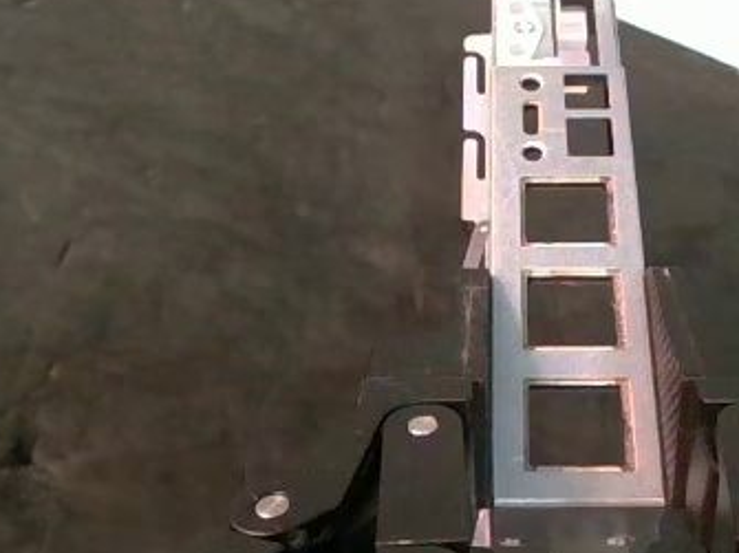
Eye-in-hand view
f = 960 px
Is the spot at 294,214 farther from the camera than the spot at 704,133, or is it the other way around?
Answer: the spot at 704,133
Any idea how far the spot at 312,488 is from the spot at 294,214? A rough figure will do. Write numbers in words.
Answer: eleven centimetres
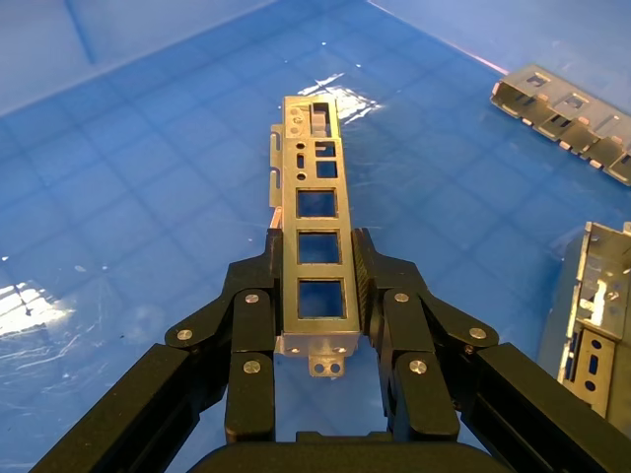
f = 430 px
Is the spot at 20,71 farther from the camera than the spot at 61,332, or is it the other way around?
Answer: the spot at 20,71
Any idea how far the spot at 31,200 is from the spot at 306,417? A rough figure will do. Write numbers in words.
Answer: seventeen centimetres
